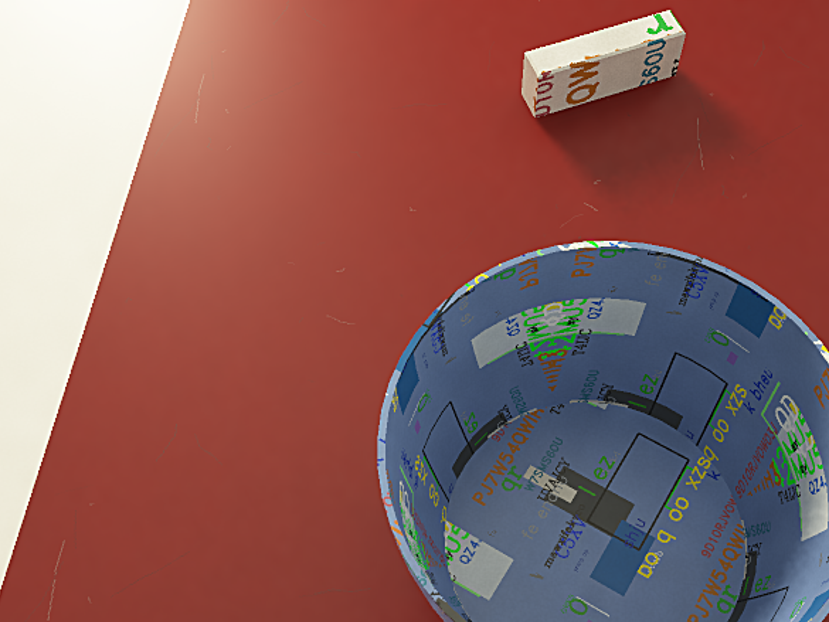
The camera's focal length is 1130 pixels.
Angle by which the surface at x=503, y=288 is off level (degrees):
85
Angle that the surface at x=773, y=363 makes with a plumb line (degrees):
9
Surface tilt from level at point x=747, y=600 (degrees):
72
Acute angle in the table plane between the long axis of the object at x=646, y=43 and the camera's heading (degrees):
73
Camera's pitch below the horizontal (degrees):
59
